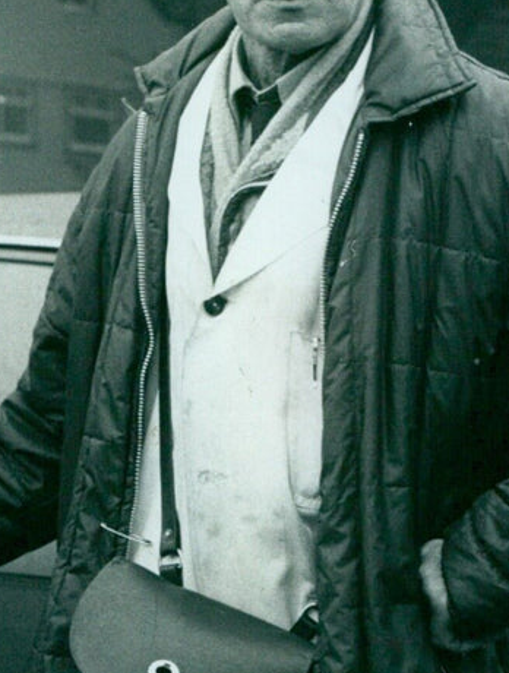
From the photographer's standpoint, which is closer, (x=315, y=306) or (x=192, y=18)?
(x=315, y=306)

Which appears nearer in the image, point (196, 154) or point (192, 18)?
point (196, 154)

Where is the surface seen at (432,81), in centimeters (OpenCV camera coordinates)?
(19, -27, 242)

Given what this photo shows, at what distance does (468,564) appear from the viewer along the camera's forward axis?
7.66 feet

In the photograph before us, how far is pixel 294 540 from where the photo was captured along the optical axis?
2.44m

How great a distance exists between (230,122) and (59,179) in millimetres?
5477

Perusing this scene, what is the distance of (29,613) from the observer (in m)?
4.61

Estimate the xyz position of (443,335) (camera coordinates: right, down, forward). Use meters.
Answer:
(0.20, 0.00, 2.39)

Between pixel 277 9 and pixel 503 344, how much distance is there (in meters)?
0.45

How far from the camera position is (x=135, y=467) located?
2532 millimetres

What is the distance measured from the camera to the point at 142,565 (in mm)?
2524

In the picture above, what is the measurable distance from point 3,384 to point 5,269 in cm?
26

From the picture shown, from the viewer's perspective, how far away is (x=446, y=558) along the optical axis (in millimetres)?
2357

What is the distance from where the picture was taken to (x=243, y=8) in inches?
100

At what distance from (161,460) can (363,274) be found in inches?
13.4

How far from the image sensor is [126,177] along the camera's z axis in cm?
264

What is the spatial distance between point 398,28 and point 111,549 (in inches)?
25.8

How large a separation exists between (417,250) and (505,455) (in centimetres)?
26

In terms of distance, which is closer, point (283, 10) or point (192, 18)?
point (283, 10)

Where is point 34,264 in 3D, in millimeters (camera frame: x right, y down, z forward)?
(-481, -158, 4960)

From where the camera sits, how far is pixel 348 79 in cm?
252
